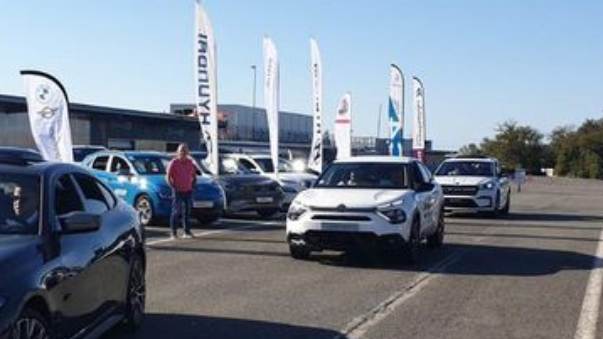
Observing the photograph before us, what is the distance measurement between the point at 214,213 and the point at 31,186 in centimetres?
1427

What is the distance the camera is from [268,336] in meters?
7.50

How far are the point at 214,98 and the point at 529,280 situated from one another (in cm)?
1611

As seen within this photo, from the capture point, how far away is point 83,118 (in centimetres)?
4264

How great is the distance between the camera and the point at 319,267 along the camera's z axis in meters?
12.6

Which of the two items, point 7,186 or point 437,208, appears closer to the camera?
point 7,186

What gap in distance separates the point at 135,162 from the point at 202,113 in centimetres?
584

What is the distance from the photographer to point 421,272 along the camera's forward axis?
12327mm

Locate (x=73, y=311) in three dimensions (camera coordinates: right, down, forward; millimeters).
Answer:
(-1522, 941, 5627)

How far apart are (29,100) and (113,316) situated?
14240 mm

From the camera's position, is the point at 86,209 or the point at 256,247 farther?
the point at 256,247

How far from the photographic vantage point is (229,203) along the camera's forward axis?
22.2 metres

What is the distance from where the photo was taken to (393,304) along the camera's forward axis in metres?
9.44

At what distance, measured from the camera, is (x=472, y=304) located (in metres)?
9.60

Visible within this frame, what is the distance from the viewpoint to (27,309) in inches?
190

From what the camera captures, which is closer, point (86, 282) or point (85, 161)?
point (86, 282)

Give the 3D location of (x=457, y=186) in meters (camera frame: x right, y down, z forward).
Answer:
(4.16, 0.48, 24.00)

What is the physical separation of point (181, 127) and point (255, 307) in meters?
46.5

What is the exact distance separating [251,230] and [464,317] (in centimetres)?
1084

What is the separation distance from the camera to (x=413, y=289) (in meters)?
10.7

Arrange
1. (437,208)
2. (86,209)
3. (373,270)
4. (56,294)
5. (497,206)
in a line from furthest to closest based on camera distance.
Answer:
(497,206)
(437,208)
(373,270)
(86,209)
(56,294)

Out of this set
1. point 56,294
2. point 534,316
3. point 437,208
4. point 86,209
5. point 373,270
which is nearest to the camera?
point 56,294

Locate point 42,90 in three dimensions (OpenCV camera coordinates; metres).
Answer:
(-5.97, -1.84, 19.76)
